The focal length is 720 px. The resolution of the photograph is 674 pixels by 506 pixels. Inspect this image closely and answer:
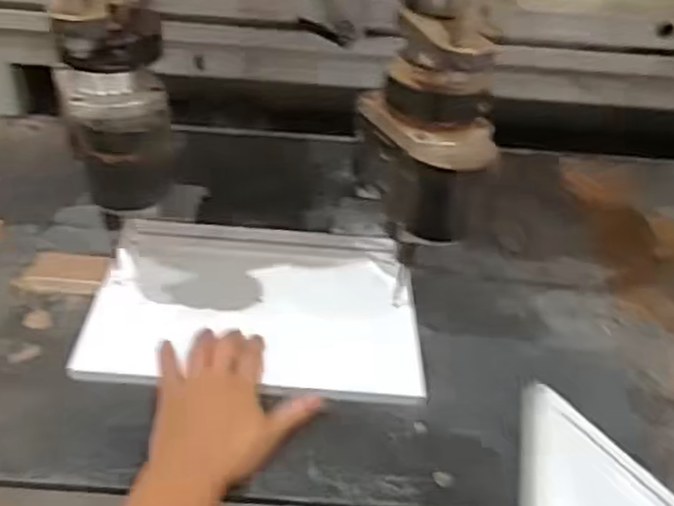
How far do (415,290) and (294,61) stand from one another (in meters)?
0.37

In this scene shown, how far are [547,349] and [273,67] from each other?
0.48m

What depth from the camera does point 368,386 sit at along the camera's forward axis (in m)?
0.60

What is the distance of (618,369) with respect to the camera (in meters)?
0.65

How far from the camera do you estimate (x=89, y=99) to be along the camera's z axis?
547mm

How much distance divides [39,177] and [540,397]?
0.59 meters

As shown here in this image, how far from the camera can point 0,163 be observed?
0.80 metres

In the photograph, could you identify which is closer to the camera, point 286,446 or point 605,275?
point 286,446

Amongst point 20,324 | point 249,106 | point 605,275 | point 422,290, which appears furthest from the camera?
point 249,106

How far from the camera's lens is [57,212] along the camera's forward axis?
2.466 feet

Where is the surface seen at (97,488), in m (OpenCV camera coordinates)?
(-0.172, 0.169, 0.505)

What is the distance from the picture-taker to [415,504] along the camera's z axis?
0.52 metres

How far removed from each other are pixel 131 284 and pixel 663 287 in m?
0.53

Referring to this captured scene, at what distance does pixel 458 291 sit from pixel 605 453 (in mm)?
280

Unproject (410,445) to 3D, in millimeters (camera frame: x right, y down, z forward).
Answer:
(57, 150, 564)

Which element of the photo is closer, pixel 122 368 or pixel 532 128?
pixel 122 368

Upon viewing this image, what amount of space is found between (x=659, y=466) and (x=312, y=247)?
35.8 cm

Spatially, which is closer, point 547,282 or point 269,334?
point 269,334

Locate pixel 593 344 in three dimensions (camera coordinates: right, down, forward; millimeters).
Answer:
(236, 84, 674)

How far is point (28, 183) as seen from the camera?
2.549 feet

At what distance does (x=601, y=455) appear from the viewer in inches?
17.20

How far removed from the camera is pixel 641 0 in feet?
2.72

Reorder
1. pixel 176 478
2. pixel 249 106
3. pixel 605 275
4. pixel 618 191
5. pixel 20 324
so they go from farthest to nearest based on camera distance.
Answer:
pixel 249 106, pixel 618 191, pixel 605 275, pixel 20 324, pixel 176 478
